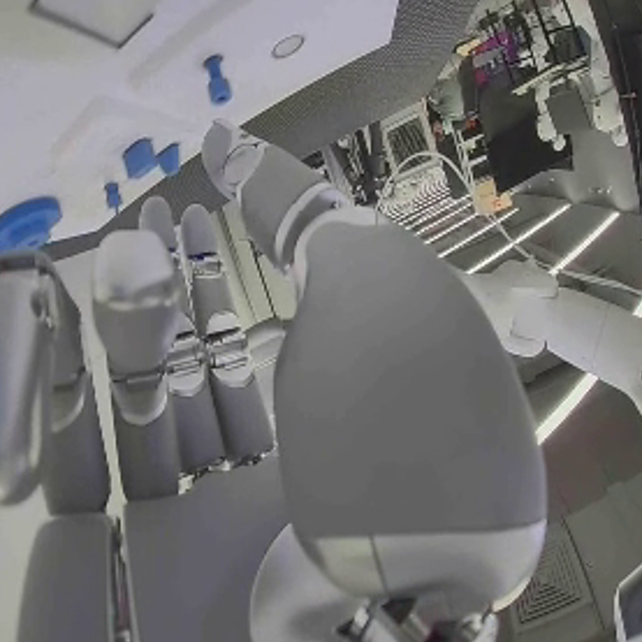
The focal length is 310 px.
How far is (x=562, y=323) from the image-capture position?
40.4cm

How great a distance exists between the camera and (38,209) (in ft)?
0.539

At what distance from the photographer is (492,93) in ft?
6.958

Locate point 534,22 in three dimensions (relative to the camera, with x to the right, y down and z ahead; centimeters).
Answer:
(175.5, -178.2, 167.8)

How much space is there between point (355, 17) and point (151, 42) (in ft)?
0.426

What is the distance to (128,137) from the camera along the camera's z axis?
6.47 inches

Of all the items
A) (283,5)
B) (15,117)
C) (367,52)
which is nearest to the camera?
(15,117)

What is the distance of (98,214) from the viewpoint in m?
0.272

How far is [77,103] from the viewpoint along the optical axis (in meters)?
0.105

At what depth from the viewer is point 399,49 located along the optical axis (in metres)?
0.259

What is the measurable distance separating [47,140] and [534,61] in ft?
9.234

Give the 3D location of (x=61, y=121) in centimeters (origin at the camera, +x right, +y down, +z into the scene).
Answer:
(-13.1, -7.9, 10.9)

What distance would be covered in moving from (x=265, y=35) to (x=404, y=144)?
2649 mm

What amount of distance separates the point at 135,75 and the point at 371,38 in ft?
0.599

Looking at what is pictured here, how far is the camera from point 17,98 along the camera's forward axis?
0.245 ft

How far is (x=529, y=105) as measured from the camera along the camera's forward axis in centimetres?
209.6

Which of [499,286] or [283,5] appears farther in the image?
[499,286]

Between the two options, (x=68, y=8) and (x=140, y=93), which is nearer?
(x=68, y=8)

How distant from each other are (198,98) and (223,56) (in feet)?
0.133

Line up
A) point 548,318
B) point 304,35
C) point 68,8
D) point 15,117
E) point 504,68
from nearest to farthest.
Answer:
1. point 68,8
2. point 15,117
3. point 304,35
4. point 548,318
5. point 504,68

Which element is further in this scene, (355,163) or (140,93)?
(355,163)

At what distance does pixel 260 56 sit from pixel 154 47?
7.4cm

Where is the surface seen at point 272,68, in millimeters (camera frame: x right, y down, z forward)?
(-30, -136, 180)
